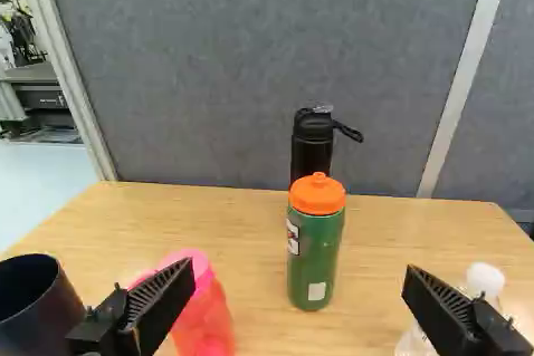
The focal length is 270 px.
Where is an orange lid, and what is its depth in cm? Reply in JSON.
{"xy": [314, 194], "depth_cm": 30.7}
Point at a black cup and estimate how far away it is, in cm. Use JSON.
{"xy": [11, 325], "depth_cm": 21.6}
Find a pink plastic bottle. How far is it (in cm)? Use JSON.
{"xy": [202, 332], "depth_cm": 28.2}
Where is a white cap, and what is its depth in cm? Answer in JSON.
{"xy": [485, 278], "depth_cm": 22.7}
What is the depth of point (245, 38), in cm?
53.8
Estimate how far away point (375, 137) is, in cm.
63.6
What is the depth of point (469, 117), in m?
0.596
